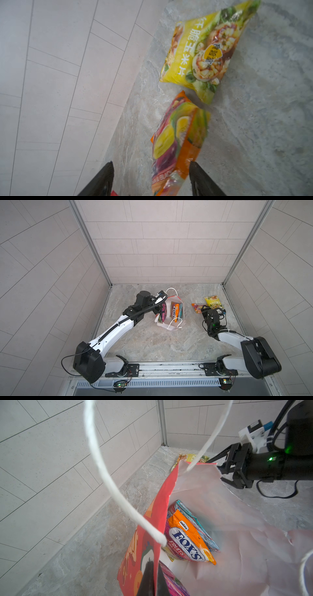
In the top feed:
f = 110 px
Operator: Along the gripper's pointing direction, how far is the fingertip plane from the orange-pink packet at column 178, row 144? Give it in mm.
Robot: Close to 35 mm.
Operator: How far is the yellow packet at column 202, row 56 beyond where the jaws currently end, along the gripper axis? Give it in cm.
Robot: Approximately 12.0 cm.
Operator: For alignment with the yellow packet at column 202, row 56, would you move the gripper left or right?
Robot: Confirmed: right.
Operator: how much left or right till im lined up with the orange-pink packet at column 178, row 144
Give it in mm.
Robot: 34 mm right, roughly.
